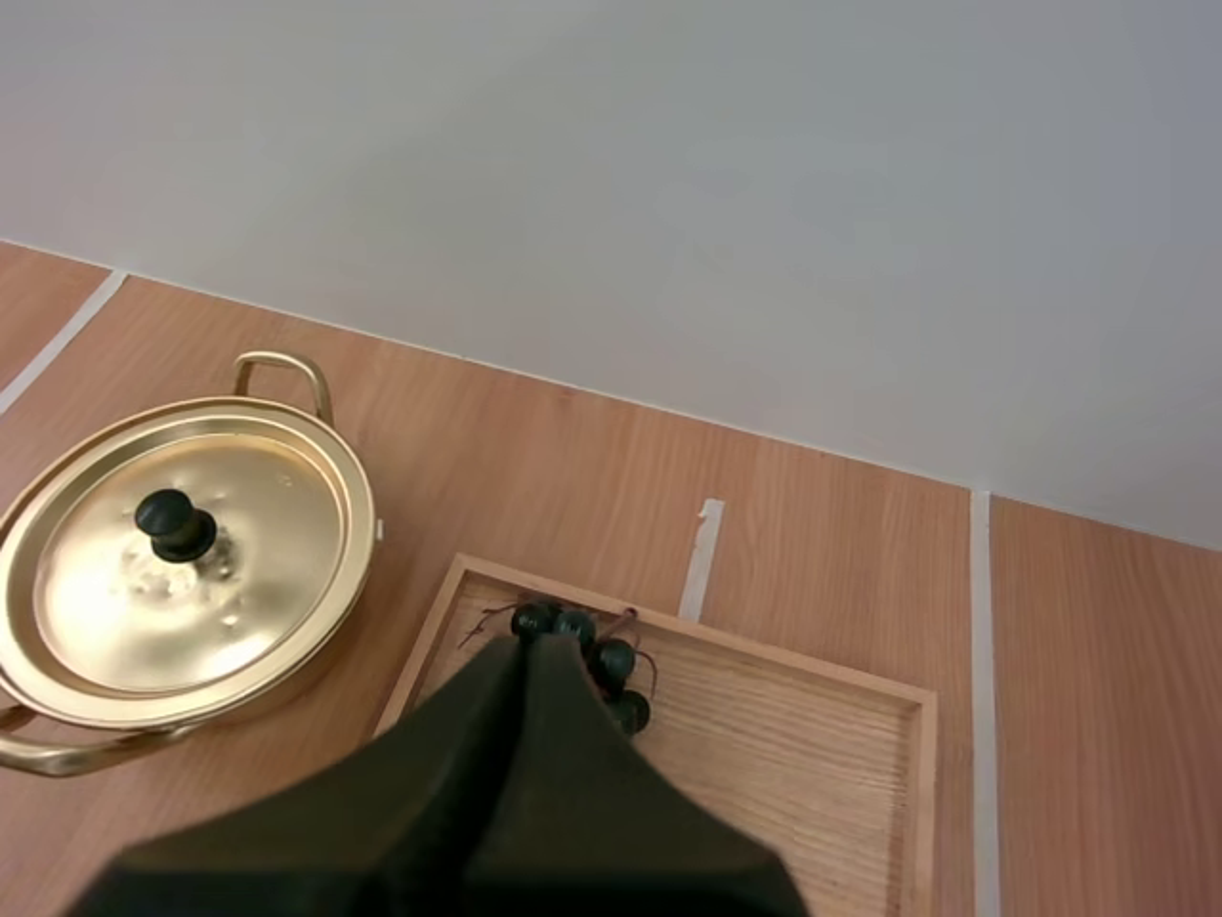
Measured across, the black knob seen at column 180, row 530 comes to 3.3 cm.
